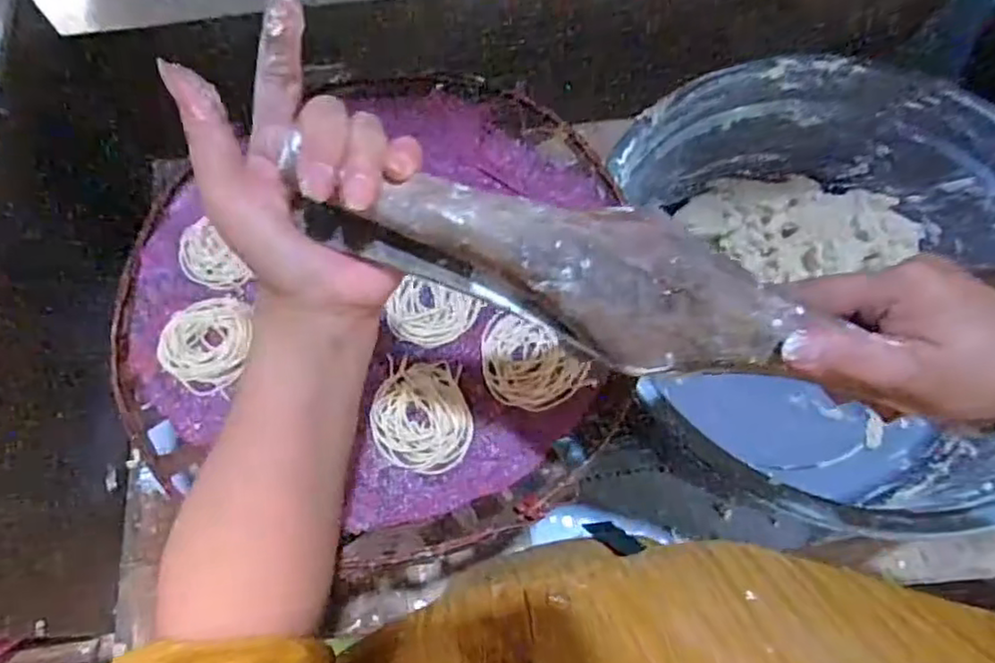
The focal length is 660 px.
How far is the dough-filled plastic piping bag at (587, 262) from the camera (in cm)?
28.4
